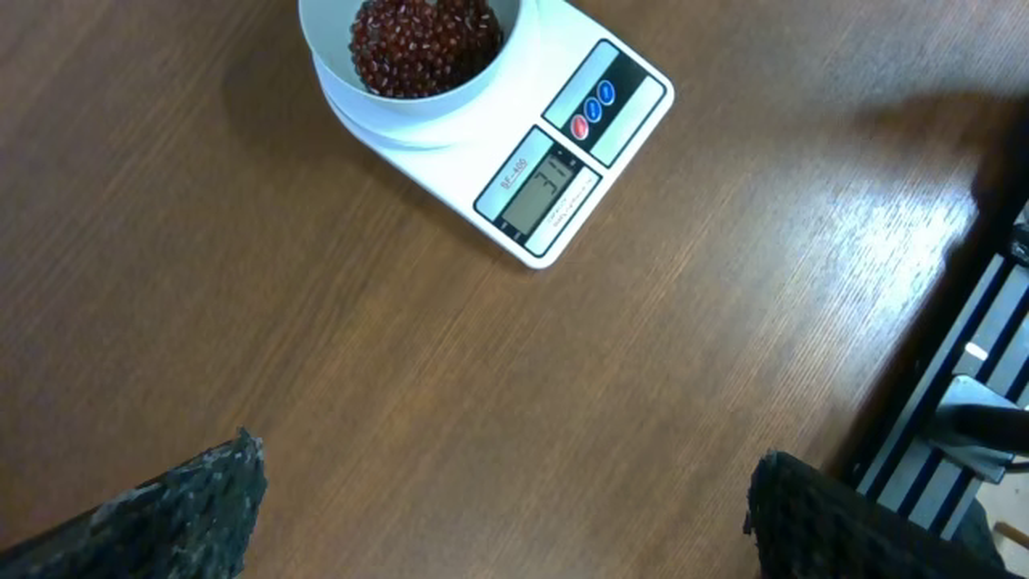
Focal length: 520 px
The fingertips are 24 cm off the work surface.
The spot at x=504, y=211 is 2 cm above the work surface.
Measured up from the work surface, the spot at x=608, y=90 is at 2 cm.
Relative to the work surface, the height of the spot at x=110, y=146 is 0 cm.
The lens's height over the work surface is 34 cm.
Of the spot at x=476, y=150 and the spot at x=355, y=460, the spot at x=355, y=460 is lower.
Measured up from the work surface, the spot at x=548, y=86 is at 2 cm.
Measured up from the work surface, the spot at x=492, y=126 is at 3 cm.
